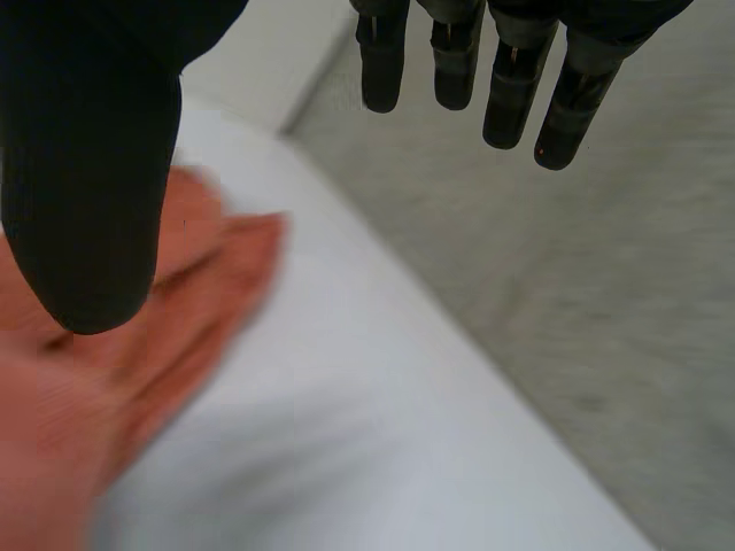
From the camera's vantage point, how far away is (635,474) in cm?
59.3

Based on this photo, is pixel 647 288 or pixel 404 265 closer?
pixel 647 288

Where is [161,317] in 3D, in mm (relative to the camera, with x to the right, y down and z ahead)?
(-154, 35, 344)

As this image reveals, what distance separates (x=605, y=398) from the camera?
0.617 metres

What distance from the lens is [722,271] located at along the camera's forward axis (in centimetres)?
54.8

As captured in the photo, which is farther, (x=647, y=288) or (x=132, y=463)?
(x=647, y=288)

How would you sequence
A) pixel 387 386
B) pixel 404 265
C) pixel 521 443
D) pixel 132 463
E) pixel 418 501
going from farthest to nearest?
1. pixel 404 265
2. pixel 521 443
3. pixel 387 386
4. pixel 418 501
5. pixel 132 463

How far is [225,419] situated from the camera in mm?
313

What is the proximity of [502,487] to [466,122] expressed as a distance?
55.6cm

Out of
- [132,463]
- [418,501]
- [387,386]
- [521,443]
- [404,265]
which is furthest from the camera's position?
[404,265]

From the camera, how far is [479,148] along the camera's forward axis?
74.1cm

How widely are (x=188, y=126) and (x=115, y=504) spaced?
0.568 metres

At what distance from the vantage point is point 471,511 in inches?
15.76

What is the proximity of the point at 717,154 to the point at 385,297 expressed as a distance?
45.6 centimetres

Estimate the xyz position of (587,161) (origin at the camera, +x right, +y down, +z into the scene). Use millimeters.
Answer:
(320, -158, 644)

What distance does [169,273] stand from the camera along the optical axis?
1.250ft

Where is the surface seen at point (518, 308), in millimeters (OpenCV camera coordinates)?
(238, 56, 693)

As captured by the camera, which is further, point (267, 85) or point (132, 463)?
point (267, 85)

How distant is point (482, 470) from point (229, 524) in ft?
0.954

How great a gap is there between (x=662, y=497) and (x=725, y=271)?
0.298m

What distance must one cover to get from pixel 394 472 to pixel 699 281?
0.463m

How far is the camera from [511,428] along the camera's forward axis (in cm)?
57.9

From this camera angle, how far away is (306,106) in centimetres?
96.7
